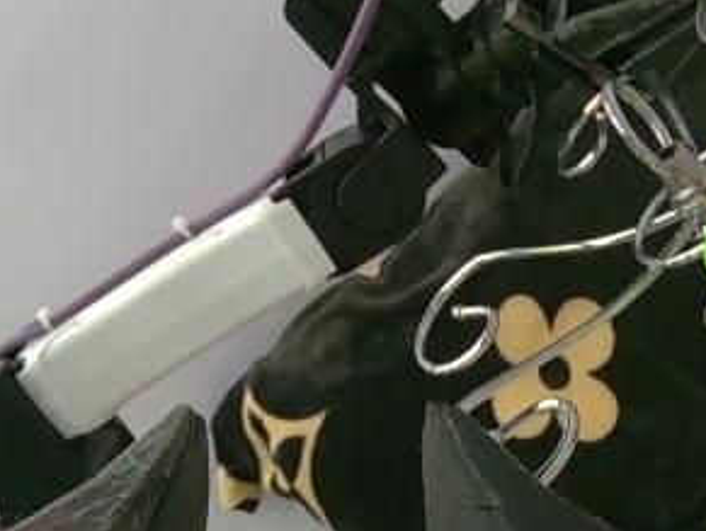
| farther object (the surface at (323, 505) | the surface at (520, 132)) | The surface at (323, 505). |
| which farther the surface at (255, 83) or the surface at (353, 3) | The surface at (255, 83). |
| measured depth of the surface at (10, 37) | 31.0in. |
| sensor-to-surface at (430, 61) distance | 18.9in. |
| range to the surface at (156, 190) | 32.7in. |
